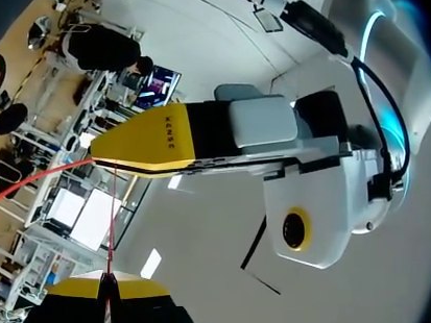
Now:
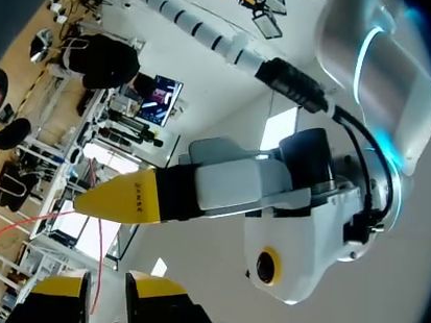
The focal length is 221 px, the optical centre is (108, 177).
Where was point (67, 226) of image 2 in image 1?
[62, 215]
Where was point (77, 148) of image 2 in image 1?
[74, 136]
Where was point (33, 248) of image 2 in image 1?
[28, 237]
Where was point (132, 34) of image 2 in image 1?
[130, 24]
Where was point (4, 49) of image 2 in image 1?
[4, 30]
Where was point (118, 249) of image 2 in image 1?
[112, 239]
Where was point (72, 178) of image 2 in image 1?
[68, 167]
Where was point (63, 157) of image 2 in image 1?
[59, 145]
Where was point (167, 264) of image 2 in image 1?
[162, 256]
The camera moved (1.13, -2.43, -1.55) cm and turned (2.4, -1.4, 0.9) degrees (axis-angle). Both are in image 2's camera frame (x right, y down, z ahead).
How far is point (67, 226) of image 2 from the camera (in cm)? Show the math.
Match in image 1: (62, 215)
Lens distortion: small
With the camera's turn undone = (62, 215) rotated by (-2.4, 1.4, -0.9) degrees = (68, 225)
Parallax in x = 68 − 67 = 1 px, too small to triangulate
Depth ≈ 238.8 cm
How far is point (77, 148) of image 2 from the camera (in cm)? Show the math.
Match in image 1: (74, 136)
Lens distortion: small
With the camera's turn undone = (74, 136) rotated by (-2.4, 1.4, -0.9) degrees = (79, 146)
Parallax in x = 79 − 77 = 2 px, too small to triangulate
Depth ≈ 202.5 cm
